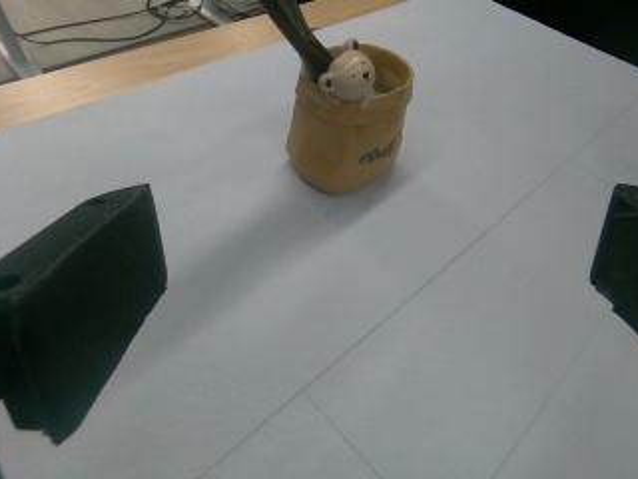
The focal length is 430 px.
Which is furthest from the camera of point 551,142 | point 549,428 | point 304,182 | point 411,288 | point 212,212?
point 551,142

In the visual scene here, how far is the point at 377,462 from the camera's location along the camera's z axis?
0.663 feet

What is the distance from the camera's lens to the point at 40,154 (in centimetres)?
32.5

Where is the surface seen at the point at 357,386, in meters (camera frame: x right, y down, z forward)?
(0.021, 0.077, 0.226)

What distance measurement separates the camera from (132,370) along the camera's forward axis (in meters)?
0.225

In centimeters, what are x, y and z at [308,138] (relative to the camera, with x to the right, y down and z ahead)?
(-0.7, -6.8, 29.3)

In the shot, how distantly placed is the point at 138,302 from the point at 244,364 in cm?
16.0

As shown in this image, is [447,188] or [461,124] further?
[461,124]

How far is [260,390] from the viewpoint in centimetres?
22.2

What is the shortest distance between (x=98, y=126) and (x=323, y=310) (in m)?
0.238

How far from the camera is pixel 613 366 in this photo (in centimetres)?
23.9

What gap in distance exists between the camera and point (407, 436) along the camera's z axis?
210mm

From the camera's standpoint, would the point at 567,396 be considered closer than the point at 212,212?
Yes

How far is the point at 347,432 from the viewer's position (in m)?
0.211

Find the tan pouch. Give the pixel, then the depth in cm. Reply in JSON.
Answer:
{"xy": [353, 120], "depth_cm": 26.7}

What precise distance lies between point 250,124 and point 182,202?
10.0cm

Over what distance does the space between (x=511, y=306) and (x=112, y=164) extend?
0.292 meters

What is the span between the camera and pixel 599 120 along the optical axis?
16.06 inches
